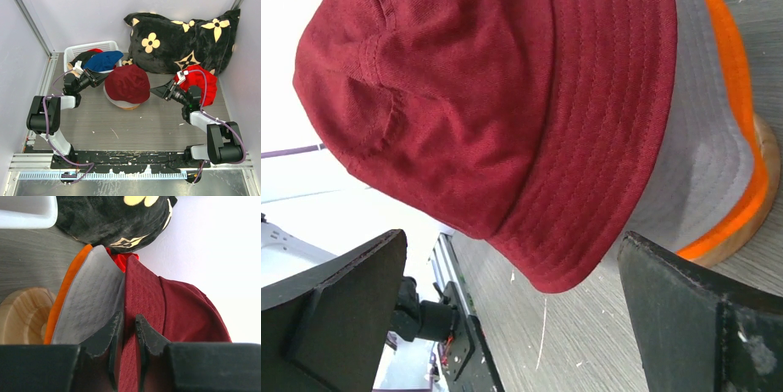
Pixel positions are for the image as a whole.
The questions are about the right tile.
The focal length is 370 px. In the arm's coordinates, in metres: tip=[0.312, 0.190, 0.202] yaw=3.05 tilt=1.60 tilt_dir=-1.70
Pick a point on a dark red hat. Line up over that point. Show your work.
Dark red hat: at (501, 95)
Spot straight below the gripper: (761, 337)
Gap right in the picture ~ 0.020 m (as if seen from straight overhead; perspective puts the point's pixel left of the landing spot)
Gap up in the picture ~ 0.061 m
Picture right, in the arm's axes = (cos(yaw), sin(yaw)) = (cos(3.05), sin(3.05)) = (-0.996, 0.091)
Picture up, in the arm's axes = (-sin(yaw), cos(yaw)) = (-0.091, -0.996)
Move = gap right * picture right + gap up * picture up = 0.020 * (-0.996, 0.091) + 0.061 * (-0.091, -0.996) = (-0.025, -0.059) m
New position = tip + move = (0.312, 0.190) + (-0.025, -0.059) = (0.287, 0.131) m
Length of the move = sqrt((-0.025)**2 + (-0.059)**2) = 0.064 m
Already lined up (within 0.02 m)? 0.064 >= 0.02, so no
